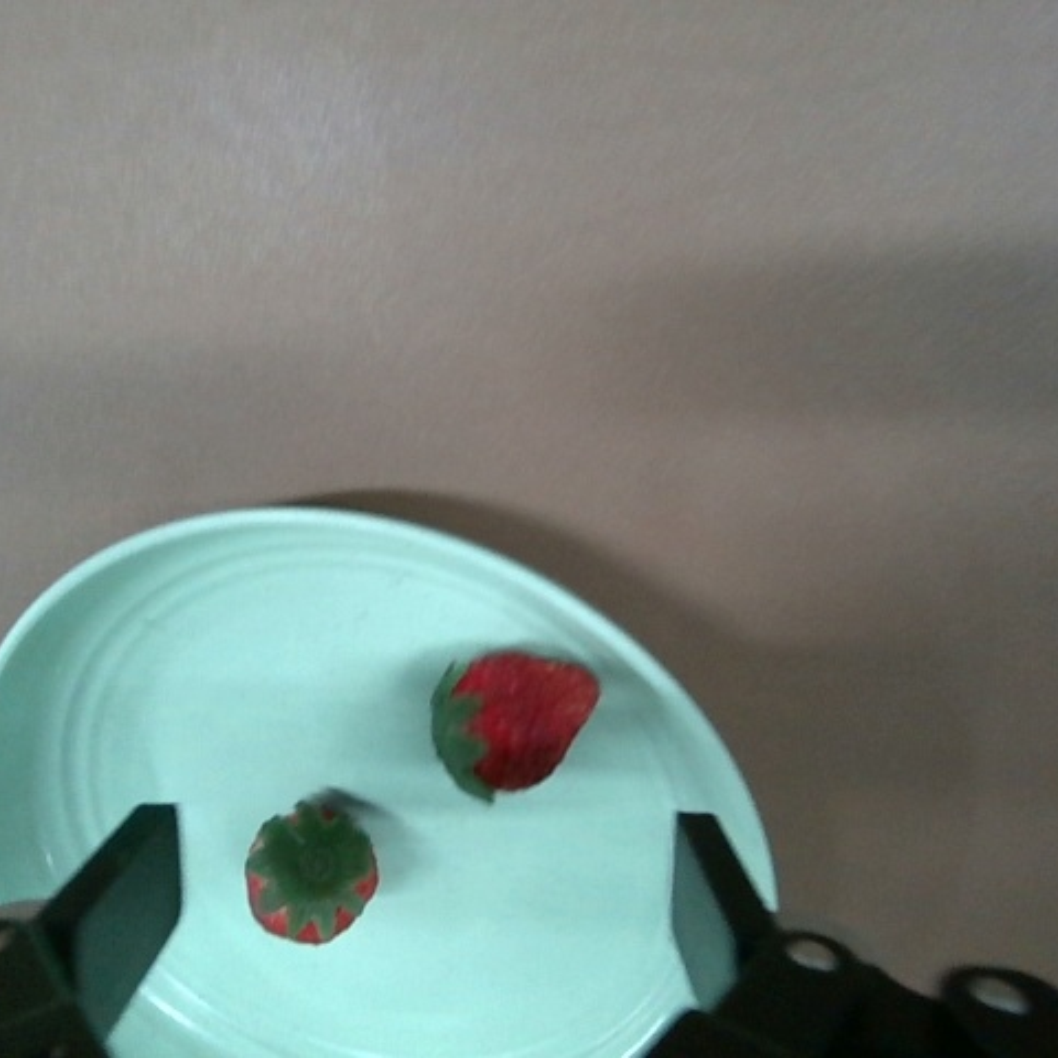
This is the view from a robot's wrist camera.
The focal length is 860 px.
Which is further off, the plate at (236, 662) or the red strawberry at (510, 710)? The more distant is the plate.
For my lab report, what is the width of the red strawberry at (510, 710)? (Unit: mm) Somewhere near 30mm.
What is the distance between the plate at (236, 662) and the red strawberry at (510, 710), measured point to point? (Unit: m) It comes to 0.075m.
